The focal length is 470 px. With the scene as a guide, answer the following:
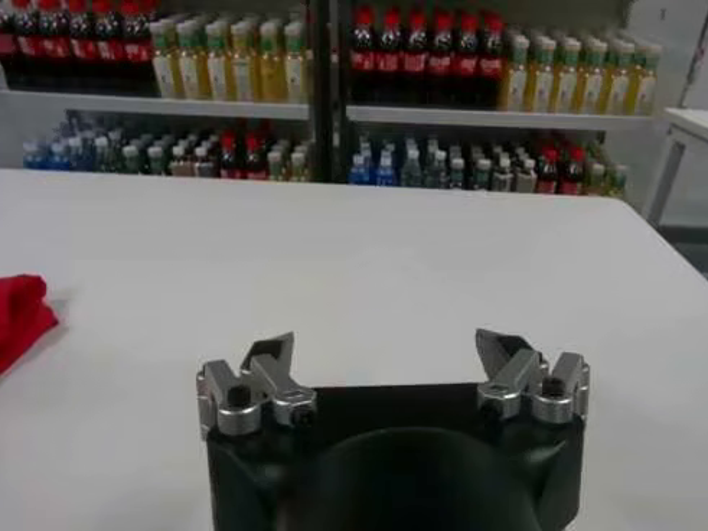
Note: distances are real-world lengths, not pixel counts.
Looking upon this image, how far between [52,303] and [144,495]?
218 mm

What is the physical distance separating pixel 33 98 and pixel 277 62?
0.67 meters

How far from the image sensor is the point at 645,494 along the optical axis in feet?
0.83

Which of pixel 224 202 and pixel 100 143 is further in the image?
pixel 100 143

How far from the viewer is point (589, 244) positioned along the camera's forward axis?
19.82 inches

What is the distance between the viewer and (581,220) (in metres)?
0.55

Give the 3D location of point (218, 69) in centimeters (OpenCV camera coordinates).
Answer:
(-36.7, -53.4, 132.8)

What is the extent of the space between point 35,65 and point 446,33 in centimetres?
111.8

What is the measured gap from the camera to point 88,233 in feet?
1.67

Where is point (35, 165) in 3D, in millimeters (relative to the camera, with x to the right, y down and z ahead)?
(-927, -293, 1465)

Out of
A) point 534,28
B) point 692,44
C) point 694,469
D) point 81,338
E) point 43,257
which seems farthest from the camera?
point 534,28

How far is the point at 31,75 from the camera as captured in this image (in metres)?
1.37

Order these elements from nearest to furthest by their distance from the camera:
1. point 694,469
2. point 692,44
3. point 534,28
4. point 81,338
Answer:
point 694,469, point 81,338, point 692,44, point 534,28

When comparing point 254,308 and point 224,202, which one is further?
point 224,202

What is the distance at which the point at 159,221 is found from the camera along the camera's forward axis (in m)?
0.53

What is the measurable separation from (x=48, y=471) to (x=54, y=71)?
4.660ft

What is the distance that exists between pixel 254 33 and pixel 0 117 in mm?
754

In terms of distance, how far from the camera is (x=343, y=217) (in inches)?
21.55

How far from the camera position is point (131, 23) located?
4.248 feet

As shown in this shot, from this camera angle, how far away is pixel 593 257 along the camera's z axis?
1.573 ft

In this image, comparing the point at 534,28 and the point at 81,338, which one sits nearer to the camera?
the point at 81,338

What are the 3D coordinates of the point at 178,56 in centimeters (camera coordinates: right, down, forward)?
(-47.2, -56.3, 132.1)

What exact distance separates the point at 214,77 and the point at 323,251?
1.05 metres
